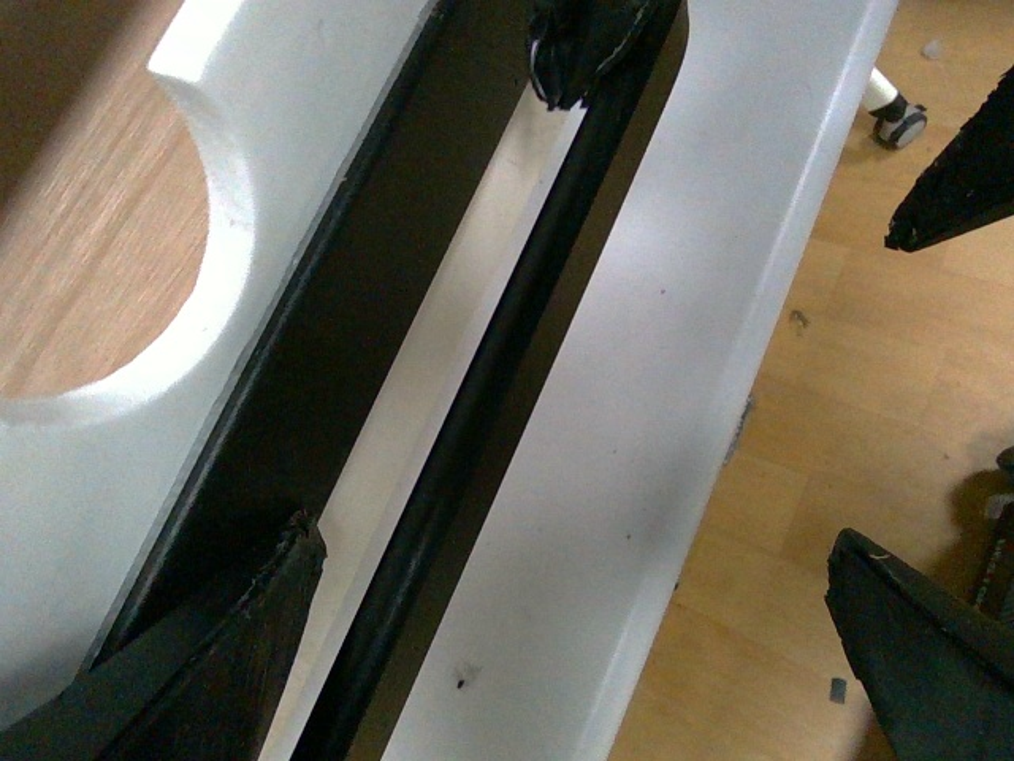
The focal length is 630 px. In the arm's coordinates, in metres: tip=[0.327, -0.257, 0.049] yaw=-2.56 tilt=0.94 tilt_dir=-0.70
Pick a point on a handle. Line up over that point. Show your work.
Handle: at (477, 430)
Where the gripper would land: (670, 585)
Gap right in the image ≈ -0.011 m
Gap up in the image ≈ 0.013 m
Image right, in the arm's axes = (cos(yaw), sin(yaw)) = (cos(-2.56), sin(-2.56)) = (-0.836, -0.549)
Image up, in the arm's axes = (-sin(yaw), cos(yaw)) = (0.549, -0.836)
Move = gap right × image right + gap up × image up = -0.011 × (-0.836, -0.549) + 0.013 × (0.549, -0.836) = (0.016, -0.005) m
New position = tip + move = (0.327, -0.257) + (0.016, -0.005) = (0.343, -0.262) m
Length of the move = √(0.016² + (-0.005)²) = 0.017 m
Lined up before moving (within 0.02 m)? 0.017 < 0.02, so yes
